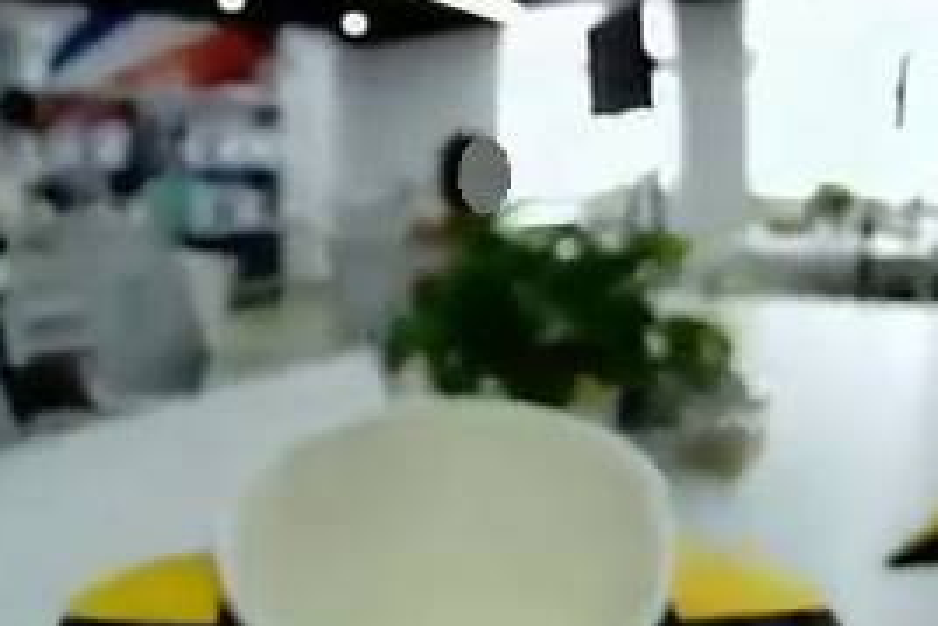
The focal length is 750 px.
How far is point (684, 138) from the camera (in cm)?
533.8
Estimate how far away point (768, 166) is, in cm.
495.1
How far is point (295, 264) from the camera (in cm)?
603.5
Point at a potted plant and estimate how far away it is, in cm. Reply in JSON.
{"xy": [554, 316], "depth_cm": 69.8}
